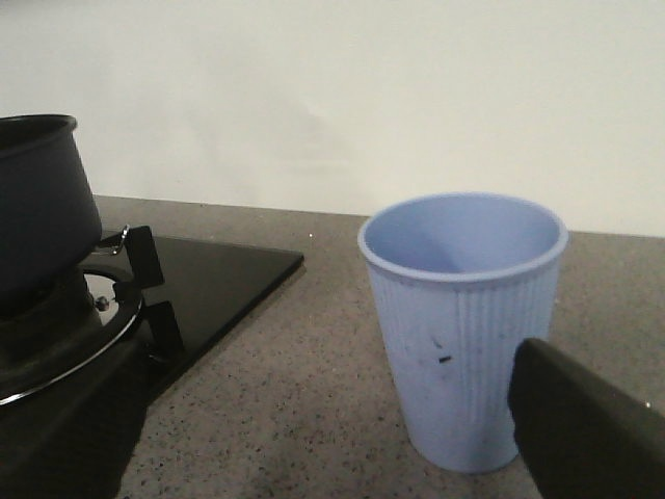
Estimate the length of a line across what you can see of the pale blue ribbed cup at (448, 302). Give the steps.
Real size: about 12.3 cm
Edges: (417, 449), (473, 192)
Size in the image = sqrt((473 - 417)^2 + (449 - 192)^2) = 263 px
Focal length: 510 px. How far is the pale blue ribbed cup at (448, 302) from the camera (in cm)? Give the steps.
Depth = focal length * real size / size in the image = 510 * 12.3 / 263 = 23.9 cm
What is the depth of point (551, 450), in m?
0.10
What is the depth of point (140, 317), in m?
0.38
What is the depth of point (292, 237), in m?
0.49
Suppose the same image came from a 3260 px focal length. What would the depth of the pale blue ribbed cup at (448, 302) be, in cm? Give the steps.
Depth = focal length * real size / size in the image = 3260 * 12.3 / 263 = 152.5 cm
